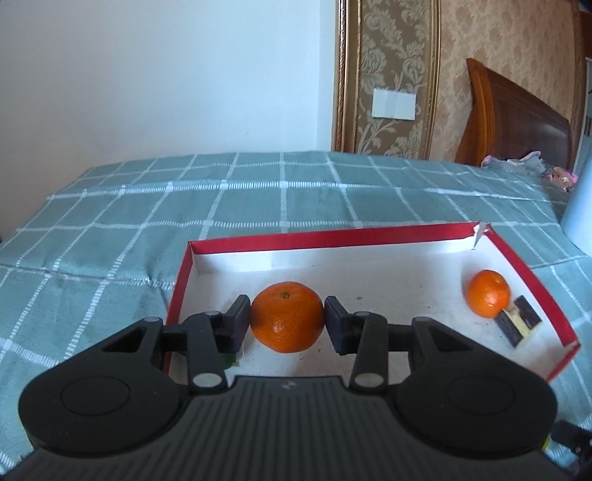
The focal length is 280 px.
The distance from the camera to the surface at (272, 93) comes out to 72 cm.
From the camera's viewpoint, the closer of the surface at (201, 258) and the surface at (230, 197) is the surface at (201, 258).
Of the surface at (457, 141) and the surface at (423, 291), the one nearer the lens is the surface at (423, 291).
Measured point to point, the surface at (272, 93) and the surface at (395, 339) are 77 cm apart.
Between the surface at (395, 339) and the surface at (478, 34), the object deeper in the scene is the surface at (478, 34).
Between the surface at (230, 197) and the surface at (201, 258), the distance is 16 cm.
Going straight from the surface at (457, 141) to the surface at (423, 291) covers 106 cm.
